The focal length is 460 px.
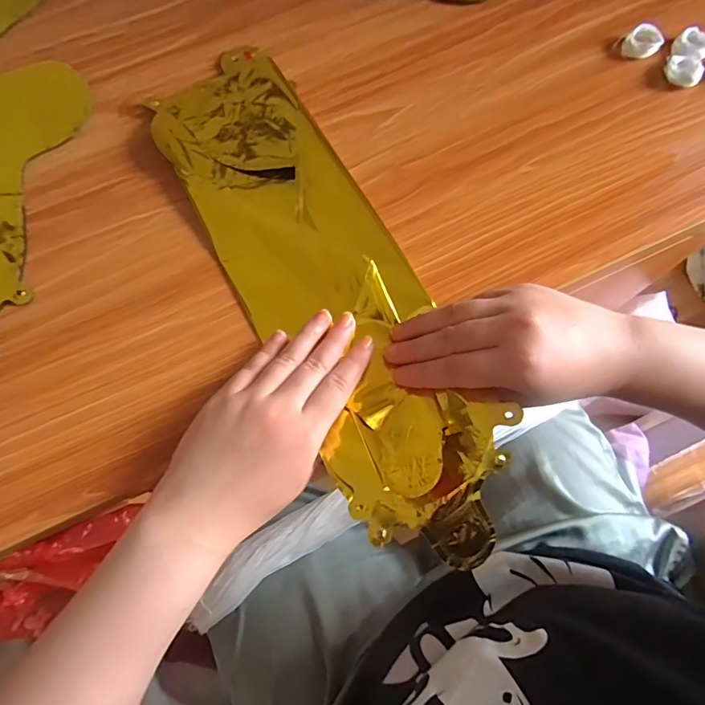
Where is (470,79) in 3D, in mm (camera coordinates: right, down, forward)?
(101, -234, 394)

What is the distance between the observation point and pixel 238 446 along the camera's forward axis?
27.5 cm

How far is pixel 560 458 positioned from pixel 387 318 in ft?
0.940

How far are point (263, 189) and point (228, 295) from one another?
0.090 metres

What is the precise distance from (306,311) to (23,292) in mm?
213

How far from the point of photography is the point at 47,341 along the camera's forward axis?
33.8 centimetres

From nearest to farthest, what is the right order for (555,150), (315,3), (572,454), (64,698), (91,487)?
1. (64,698)
2. (91,487)
3. (555,150)
4. (315,3)
5. (572,454)

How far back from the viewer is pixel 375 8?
41.9 cm

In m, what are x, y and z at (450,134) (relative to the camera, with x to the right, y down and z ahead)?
(0.080, -0.178, 0.375)

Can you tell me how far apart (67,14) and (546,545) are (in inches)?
26.54

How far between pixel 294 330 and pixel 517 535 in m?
0.320

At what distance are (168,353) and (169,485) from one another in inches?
4.07

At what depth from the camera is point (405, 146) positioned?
37.2 centimetres

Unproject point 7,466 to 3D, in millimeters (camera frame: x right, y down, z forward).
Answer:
(-234, 77, 312)

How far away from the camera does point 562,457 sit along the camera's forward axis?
489 millimetres

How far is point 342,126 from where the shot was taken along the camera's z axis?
38.0 centimetres

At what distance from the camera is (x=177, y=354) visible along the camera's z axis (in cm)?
33.3

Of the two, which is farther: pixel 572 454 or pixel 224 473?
pixel 572 454

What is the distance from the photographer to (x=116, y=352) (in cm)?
33.7

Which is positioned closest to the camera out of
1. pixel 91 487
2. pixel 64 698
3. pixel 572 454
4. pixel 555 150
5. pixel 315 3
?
pixel 64 698

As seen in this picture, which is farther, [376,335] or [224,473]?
[376,335]

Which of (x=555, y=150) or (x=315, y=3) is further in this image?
(x=315, y=3)

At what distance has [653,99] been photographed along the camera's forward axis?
1.253ft
